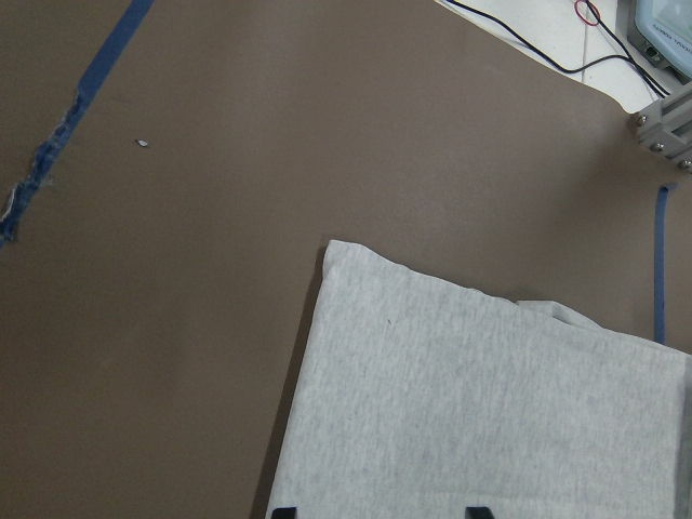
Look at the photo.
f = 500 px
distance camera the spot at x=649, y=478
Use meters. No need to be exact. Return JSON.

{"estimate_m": 0.31}

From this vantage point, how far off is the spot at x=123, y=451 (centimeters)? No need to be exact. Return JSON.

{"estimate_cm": 22}

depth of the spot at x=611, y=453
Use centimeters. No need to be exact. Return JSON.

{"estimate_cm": 31}

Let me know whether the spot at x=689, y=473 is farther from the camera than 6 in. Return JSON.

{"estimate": true}

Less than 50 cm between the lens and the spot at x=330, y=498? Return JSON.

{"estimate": true}

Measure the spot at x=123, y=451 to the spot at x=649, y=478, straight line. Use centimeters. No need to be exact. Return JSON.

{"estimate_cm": 31}

